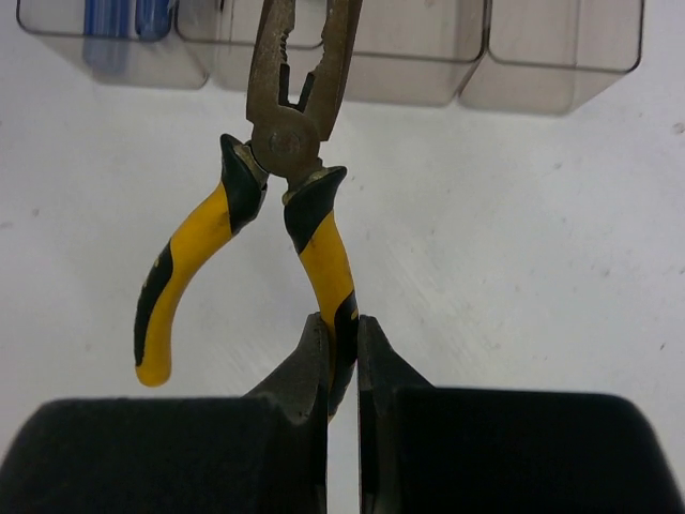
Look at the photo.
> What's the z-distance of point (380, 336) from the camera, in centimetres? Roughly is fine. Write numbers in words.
twelve centimetres
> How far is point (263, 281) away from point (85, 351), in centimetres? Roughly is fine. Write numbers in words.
twelve centimetres
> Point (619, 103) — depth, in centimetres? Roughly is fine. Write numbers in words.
twenty-seven centimetres
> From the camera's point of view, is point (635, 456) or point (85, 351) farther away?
point (85, 351)
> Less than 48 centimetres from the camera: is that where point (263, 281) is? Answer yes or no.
yes
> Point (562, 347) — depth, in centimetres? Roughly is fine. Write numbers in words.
twenty-six centimetres
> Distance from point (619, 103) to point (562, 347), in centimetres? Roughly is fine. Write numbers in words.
sixteen centimetres
